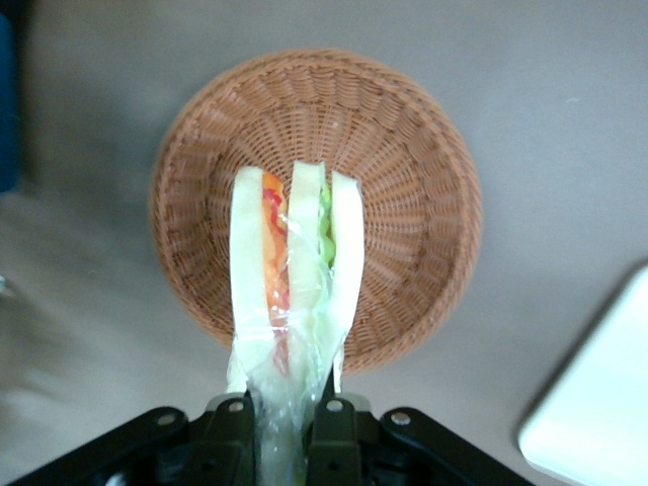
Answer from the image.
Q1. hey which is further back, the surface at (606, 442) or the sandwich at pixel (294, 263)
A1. The surface at (606, 442).

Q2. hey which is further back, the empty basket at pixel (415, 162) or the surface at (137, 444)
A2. The empty basket at pixel (415, 162).

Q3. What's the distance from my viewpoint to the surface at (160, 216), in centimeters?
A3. 36.3 cm.

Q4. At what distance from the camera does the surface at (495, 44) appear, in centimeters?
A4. 34.0 cm.

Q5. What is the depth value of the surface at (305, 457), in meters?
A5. 0.118 m.

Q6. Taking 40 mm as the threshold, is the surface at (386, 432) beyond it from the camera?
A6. Yes.

